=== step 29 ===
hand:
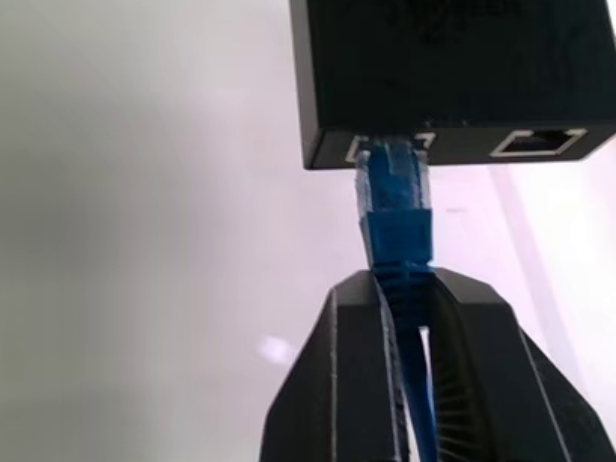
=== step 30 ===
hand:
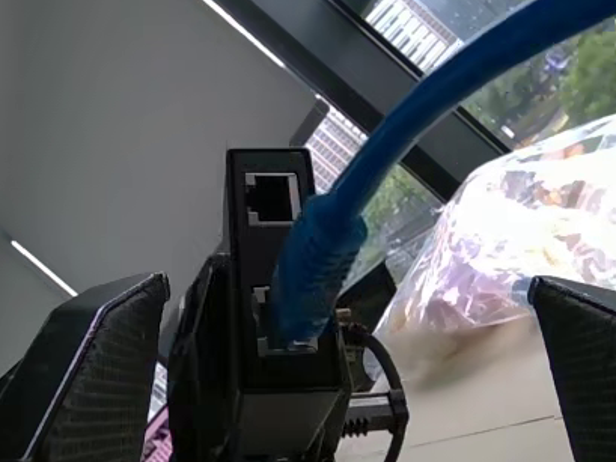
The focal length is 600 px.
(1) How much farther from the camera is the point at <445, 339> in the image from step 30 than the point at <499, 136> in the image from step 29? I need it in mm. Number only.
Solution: 474
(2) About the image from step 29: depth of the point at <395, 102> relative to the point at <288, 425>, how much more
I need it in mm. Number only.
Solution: 30
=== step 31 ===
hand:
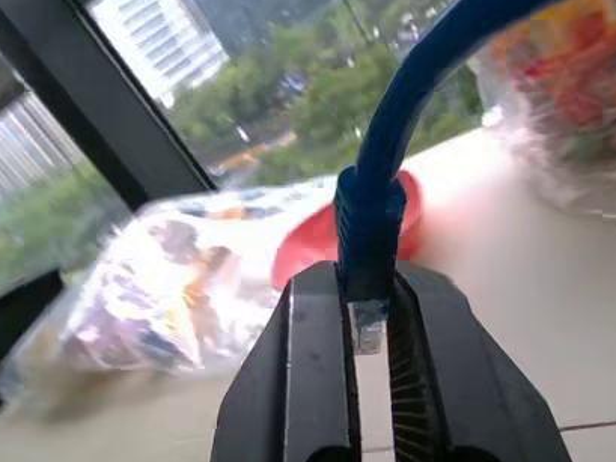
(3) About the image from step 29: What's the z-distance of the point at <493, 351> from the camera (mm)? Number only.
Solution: 70
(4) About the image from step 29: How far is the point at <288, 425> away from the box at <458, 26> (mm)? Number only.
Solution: 69
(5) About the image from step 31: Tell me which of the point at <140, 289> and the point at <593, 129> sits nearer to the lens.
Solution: point at <593, 129>
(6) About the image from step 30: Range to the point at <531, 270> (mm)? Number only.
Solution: 509
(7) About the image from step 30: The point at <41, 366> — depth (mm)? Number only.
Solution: 67
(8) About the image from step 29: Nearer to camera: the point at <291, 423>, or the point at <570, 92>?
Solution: point at <291, 423>
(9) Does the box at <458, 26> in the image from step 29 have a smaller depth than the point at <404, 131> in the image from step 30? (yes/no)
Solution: No
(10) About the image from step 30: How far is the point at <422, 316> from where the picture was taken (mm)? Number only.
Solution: 604
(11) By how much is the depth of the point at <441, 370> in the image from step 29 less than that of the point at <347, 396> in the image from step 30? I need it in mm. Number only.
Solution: 58
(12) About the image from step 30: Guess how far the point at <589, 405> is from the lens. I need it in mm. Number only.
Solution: 81
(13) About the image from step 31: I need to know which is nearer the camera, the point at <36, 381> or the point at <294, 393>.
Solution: point at <294, 393>
